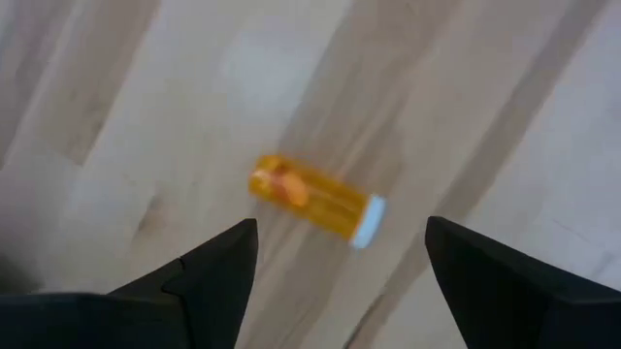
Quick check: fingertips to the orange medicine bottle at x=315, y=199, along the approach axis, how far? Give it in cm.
4.5 centimeters forward.
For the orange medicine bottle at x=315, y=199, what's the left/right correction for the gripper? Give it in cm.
About 0.9 centimeters to the left.
